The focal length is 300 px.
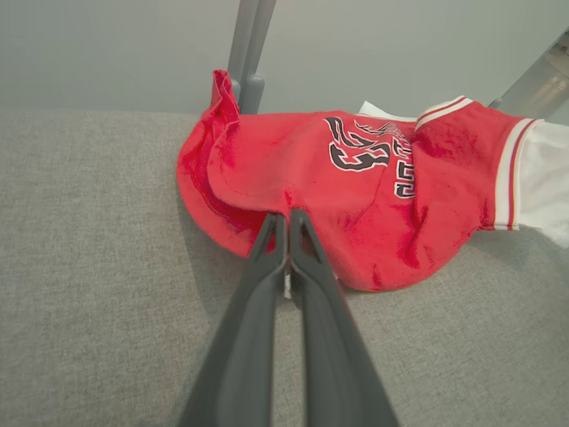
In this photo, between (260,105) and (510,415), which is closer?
(510,415)

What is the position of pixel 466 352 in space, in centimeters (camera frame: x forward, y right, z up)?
(20.0, 12.0, -9.2)

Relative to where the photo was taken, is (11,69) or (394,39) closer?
(11,69)

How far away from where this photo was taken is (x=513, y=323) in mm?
230

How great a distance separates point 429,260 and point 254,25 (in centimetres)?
45.1

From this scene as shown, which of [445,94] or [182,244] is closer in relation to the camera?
[182,244]

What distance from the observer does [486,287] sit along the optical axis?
242 mm

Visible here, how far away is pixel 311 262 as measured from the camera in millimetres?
81

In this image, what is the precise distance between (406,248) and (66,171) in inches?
9.42

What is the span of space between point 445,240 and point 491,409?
11.0 cm

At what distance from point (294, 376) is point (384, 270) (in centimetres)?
8.8

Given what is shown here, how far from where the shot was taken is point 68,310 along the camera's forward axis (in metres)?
0.137

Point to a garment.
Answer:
(372, 195)

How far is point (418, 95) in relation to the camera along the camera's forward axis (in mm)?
795

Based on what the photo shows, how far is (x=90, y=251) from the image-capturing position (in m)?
0.156

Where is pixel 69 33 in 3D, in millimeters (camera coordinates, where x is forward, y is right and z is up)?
(365, -285, 239)

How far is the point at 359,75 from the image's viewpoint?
0.654m

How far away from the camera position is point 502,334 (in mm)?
220
